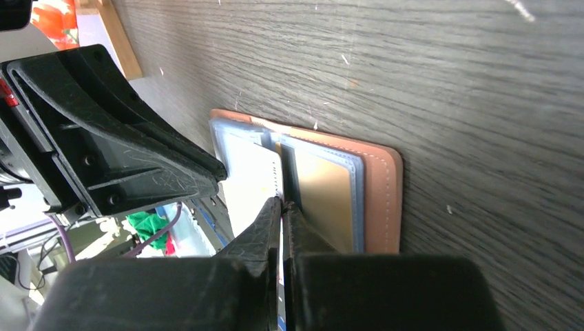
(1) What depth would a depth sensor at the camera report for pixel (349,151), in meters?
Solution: Looks like 0.109 metres.
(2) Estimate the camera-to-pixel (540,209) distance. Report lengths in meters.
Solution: The camera is 0.065 metres from pixel (540,209).
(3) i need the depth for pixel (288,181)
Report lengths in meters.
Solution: About 0.150 metres.
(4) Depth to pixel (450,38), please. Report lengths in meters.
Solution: About 0.069 metres from the camera.
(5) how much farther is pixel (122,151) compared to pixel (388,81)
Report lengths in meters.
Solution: 0.092 metres, approximately.
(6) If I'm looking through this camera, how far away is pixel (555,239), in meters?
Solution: Depth: 0.065 metres.
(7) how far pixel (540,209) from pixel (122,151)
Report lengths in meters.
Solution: Close to 0.195 metres.
